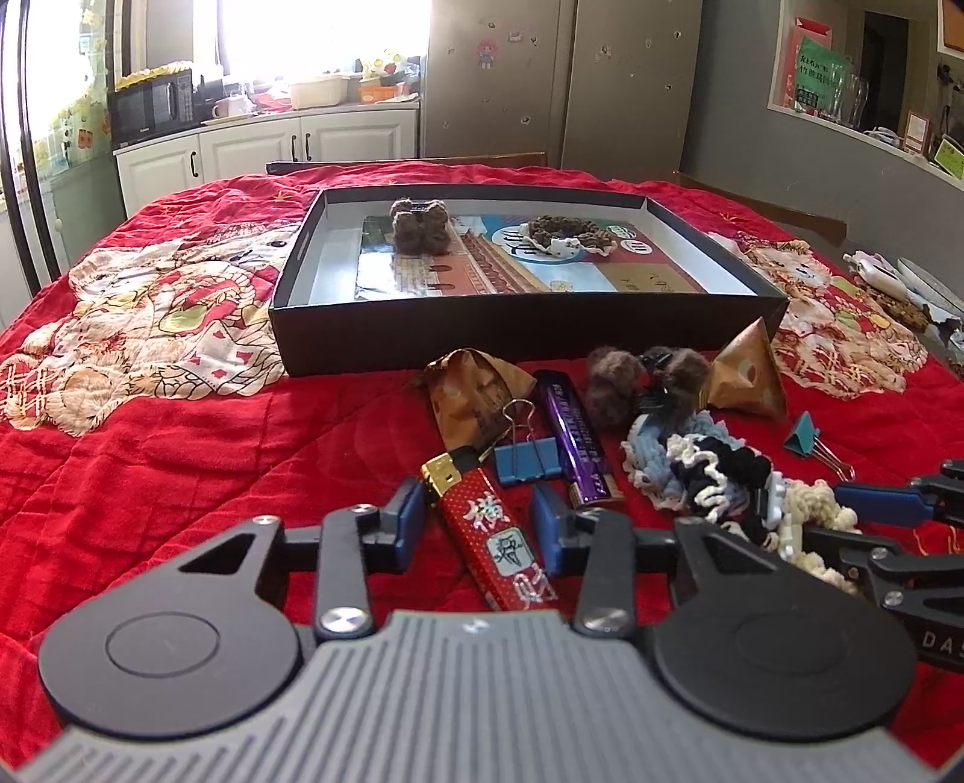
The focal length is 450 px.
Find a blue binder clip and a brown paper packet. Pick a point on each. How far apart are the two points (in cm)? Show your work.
Blue binder clip: pixel (525, 461), depth ≈ 17.9 cm
Brown paper packet: pixel (476, 389), depth ≈ 17.5 cm
Gap in the image plane ≈ 3.5 cm
Depth gap = 17.9 - 17.5 = 0.4 cm
Straight-line distance = √(gap in the image plane² + depth gap²) = √(3.5² + 0.4²) = 3.5 cm
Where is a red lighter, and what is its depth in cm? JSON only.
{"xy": [494, 542], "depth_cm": 13.5}
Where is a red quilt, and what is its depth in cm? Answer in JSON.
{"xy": [181, 482], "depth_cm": 16.0}
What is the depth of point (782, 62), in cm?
83.5
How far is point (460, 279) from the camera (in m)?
0.300
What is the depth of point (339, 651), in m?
0.052
